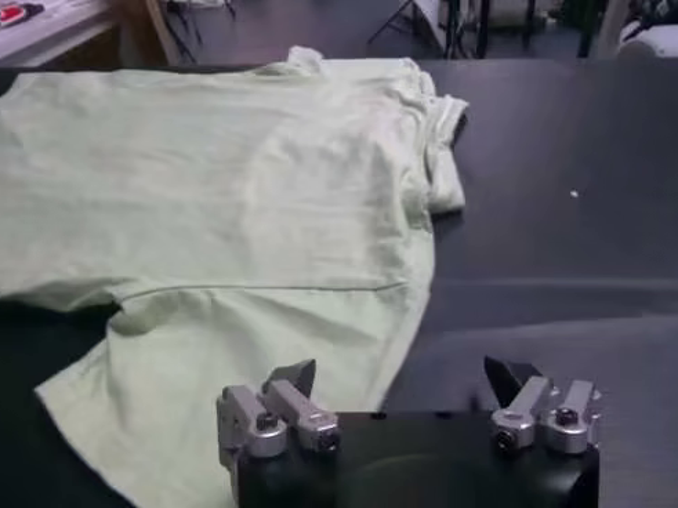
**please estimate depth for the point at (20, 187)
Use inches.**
17.5

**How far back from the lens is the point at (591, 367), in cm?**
23.6

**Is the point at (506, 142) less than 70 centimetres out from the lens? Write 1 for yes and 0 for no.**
1

